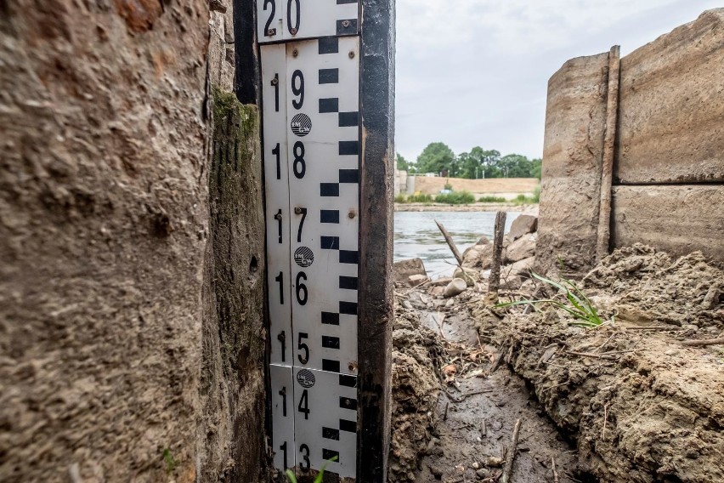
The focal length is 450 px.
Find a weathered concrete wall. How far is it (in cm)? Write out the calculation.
Position in the image: (573, 164)
Edge pixels: (564, 271), (583, 57)
Size in the image = √((583 − 564)² + (271 − 57)²) = 215 px
Real size ≈ 95.1 cm
Distance from the camera = focal length × real size / size in the image = 450 × 95.1 / 215 = 199.0 cm
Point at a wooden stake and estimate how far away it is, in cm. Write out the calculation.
Position in the image: (497, 252)
Edge pixels: (493, 292), (501, 212)
Size in the image = √((501 − 493)² + (292 − 212)²) = 80 px
Real size ≈ 37.2 cm
Distance from the camera = focal length × real size / size in the image = 450 × 37.2 / 80 = 209.2 cm
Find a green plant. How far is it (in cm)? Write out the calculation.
Position in the image: (573, 304)
Edge pixels: (498, 304), (614, 319)
Size in the image = √((614 − 498)² + (319 − 304)²) = 117 px
Real size ≈ 36.7 cm
Distance from the camera = focal length × real size / size in the image = 450 × 36.7 / 117 = 141.2 cm
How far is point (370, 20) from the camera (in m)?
0.97
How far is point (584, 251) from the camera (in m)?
1.95
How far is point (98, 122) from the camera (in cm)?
63.0
